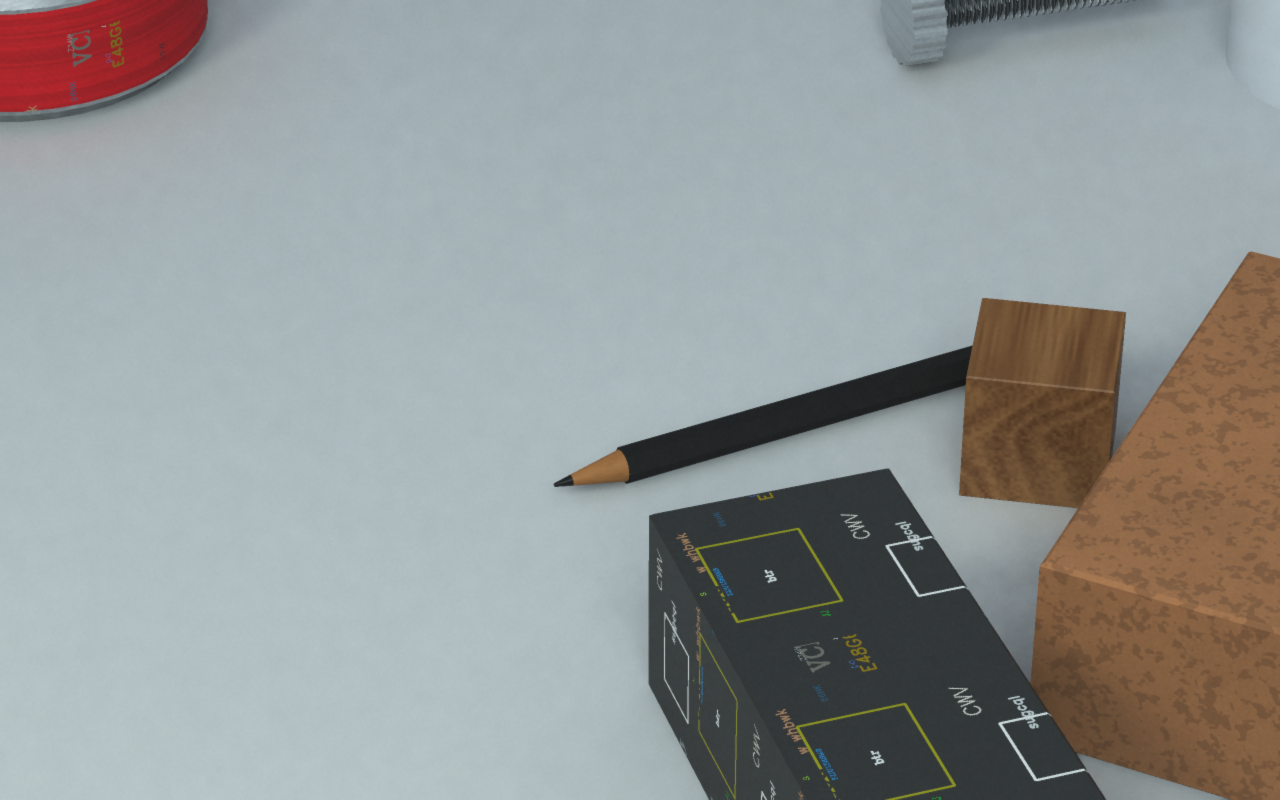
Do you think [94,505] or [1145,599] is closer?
[1145,599]

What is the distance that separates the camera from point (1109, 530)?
0.66 meters

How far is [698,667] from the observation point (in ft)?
2.12

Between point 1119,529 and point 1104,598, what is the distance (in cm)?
1.6

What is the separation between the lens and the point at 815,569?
646 mm

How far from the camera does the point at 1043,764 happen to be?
603 millimetres

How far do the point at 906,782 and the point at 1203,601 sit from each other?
7.2cm

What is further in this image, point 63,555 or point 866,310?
point 866,310

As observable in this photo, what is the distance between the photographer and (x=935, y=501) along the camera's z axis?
73.0 centimetres

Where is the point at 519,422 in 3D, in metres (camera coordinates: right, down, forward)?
(-0.024, 0.005, 0.752)

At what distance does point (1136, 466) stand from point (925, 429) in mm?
86

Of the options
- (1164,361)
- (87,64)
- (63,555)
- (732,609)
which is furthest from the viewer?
(87,64)

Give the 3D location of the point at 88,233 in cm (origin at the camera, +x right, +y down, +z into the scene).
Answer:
(-12.0, -3.6, 81.1)

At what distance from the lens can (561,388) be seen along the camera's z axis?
2.500ft

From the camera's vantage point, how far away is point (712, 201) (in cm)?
82.2

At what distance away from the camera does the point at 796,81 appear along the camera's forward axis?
34.08 inches

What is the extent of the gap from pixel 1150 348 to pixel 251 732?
21.6 centimetres

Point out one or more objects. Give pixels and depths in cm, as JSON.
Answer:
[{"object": "pencil", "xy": [776, 420], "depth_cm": 74.2}]
